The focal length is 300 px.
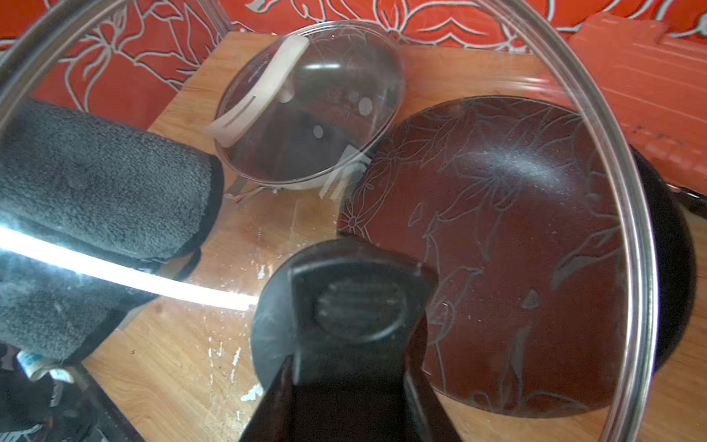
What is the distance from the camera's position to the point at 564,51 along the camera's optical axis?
0.13 metres

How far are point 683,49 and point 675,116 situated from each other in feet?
0.33

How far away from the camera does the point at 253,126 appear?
1.339ft

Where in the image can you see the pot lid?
(325, 95)

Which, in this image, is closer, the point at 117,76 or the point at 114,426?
the point at 114,426

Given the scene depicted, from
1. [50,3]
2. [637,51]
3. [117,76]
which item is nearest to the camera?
[637,51]

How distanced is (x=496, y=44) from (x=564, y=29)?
0.10m

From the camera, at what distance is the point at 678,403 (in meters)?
0.27

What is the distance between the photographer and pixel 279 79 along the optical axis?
38.1 centimetres

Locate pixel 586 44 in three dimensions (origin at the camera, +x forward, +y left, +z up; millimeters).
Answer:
(383, -310, 219)

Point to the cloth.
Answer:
[86, 183]

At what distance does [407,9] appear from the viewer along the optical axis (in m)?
0.53

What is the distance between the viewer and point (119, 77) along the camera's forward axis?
640mm

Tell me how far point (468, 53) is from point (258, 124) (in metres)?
0.39

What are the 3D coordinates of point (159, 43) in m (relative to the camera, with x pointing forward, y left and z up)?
(0.686, 0.473, 0.404)

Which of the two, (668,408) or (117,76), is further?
(117,76)

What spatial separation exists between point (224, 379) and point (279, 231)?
19.5cm

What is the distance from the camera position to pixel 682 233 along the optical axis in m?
0.25

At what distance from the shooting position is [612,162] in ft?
0.44
